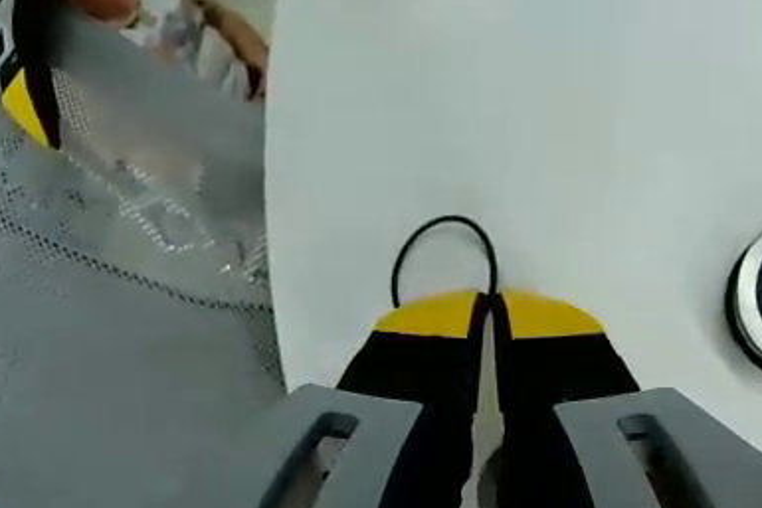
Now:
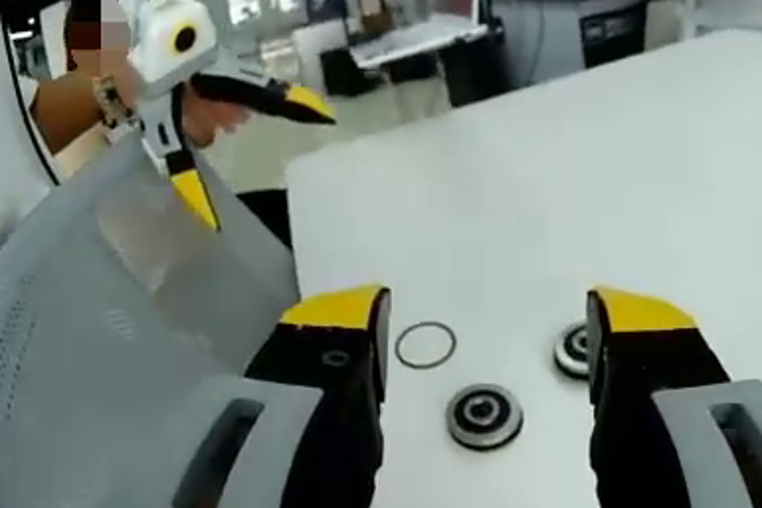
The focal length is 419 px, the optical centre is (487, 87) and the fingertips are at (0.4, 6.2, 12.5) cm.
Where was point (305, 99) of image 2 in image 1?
out of view
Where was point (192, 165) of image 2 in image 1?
[30, 65]
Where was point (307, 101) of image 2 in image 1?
out of view
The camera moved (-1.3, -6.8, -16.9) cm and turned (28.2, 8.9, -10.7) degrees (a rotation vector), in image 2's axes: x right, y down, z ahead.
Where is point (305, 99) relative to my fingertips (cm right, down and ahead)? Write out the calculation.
In image 1: out of view, so can't triangulate
Depth ≈ 33.2 cm
Right of the camera ≈ -15.5 cm
Down from the camera ≈ 1.1 cm
From the fingertips = (right, down, depth) − fingertips = (-15.5, 1.1, 33.2) − (0.4, 6.2, 12.5) = (-15.9, -5.1, 20.7) cm
Is that point where the fingertips would close? no
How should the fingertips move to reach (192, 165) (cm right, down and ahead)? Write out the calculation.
In image 1: (30, 65)
Lens distortion: too large to triangulate
Depth ≈ 24.0 cm
Right of the camera ≈ -20.9 cm
Down from the camera ≈ 5.5 cm
From the fingertips = (right, down, depth) − fingertips = (-20.9, 5.5, 24.0) − (0.4, 6.2, 12.5) = (-21.3, -0.7, 11.5) cm
Is that point where the fingertips would close? no
